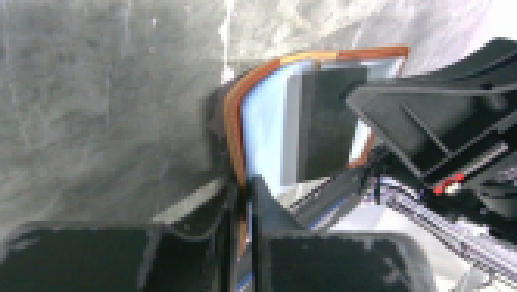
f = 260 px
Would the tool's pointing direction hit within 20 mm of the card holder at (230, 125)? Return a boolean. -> false
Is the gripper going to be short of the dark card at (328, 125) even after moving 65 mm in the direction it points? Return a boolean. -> false
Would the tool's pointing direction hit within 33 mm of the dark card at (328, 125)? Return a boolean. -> false
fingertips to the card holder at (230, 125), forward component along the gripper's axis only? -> roughly 8 mm
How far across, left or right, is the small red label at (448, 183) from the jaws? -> right by 133 mm
